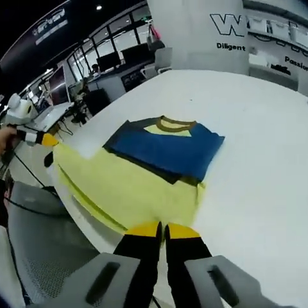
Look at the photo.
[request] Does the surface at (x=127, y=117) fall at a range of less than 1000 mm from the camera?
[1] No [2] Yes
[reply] 2
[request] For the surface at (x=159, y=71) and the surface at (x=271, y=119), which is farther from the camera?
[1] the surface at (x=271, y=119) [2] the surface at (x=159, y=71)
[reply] 2
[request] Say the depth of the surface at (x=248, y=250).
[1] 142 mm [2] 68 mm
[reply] 1
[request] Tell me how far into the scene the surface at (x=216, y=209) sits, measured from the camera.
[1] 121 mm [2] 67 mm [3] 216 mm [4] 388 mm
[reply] 3
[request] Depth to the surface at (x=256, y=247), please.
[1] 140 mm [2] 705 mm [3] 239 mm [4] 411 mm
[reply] 1
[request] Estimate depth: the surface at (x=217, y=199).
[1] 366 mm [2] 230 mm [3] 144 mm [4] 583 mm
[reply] 2
